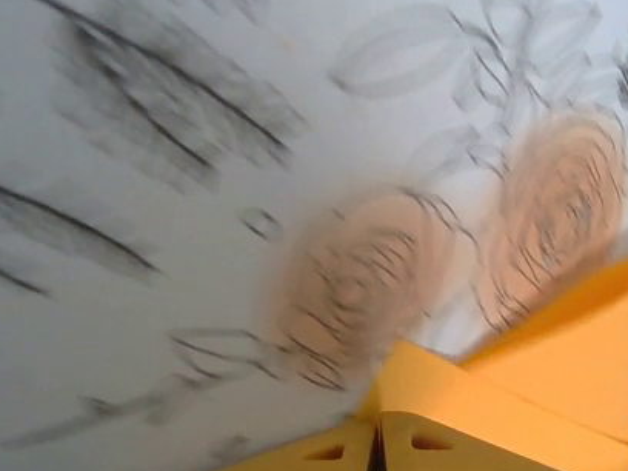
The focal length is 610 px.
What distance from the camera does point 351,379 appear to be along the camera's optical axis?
8.7cm

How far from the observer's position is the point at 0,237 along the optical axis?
0.056 meters

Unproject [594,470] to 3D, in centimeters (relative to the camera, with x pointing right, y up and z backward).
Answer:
(6.7, -5.6, -14.0)

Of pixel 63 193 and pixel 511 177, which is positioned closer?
pixel 63 193

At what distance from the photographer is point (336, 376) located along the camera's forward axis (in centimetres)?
8.5

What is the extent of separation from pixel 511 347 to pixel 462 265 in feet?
0.073

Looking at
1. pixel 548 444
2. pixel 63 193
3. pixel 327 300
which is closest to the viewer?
pixel 63 193

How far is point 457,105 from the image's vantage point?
81 mm

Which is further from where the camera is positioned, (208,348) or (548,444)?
(548,444)

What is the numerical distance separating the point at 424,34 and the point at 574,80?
0.034m

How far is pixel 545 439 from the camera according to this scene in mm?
123

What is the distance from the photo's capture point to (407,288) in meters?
0.087

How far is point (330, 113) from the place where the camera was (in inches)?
2.77

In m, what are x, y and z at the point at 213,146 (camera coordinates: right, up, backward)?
(-0.010, 0.009, -0.064)

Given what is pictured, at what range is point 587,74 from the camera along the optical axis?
3.71 inches

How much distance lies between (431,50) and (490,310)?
0.046 meters

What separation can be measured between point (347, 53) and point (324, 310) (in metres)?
0.033
